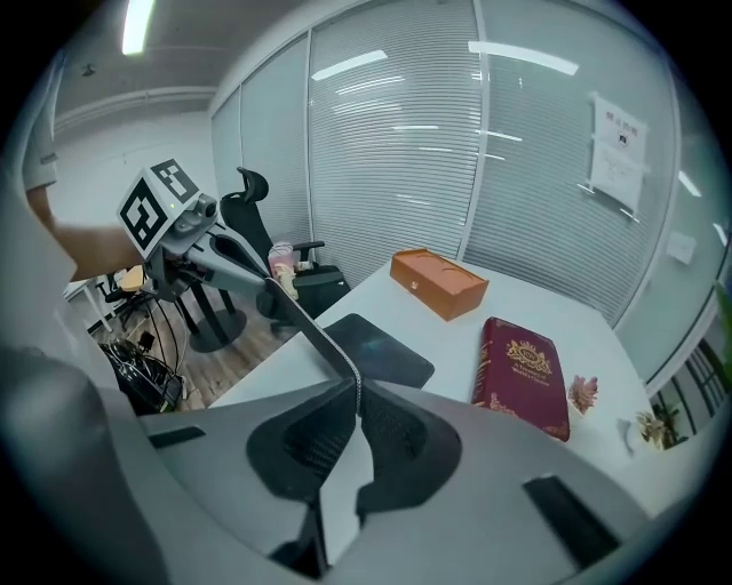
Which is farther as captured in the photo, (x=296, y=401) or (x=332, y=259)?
(x=332, y=259)

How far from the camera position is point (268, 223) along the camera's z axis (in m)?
1.615

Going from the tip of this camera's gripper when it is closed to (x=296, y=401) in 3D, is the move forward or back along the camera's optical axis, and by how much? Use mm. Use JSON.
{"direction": "back", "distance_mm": 36}

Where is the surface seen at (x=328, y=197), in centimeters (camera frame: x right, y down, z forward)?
(-24.8, -68.7, 110.4)

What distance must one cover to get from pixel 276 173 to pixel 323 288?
1.184m

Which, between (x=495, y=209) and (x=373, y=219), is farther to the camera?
(x=373, y=219)

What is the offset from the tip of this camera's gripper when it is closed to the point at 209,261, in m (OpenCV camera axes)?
(-0.156, -0.089, 0.039)

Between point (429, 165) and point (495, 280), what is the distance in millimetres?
643

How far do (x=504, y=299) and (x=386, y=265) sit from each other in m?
0.415

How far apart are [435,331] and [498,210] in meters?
0.761

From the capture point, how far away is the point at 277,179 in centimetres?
127.3

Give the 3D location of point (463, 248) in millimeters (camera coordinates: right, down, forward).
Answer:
(521, -243, 817)

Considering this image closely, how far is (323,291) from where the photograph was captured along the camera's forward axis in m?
0.990

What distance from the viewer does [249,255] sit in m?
0.204

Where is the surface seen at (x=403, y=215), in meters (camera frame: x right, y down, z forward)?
(0.222, -0.455, 0.923)

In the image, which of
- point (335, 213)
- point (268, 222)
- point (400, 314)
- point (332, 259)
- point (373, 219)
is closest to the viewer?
point (400, 314)

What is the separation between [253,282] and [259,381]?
16.5 cm

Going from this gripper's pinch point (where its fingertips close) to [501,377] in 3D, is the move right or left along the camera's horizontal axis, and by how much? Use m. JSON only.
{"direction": "right", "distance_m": 0.210}

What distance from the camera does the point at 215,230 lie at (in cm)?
17.2

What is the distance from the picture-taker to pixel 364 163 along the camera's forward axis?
87.3cm

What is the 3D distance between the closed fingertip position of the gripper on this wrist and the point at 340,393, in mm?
18

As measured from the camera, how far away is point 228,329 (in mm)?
1265

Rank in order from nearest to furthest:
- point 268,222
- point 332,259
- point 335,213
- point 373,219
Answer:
point 373,219, point 335,213, point 332,259, point 268,222

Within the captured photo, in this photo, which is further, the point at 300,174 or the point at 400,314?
the point at 300,174

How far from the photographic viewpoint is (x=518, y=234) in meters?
0.654

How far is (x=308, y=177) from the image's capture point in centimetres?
108.1

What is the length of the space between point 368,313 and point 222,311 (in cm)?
179.0
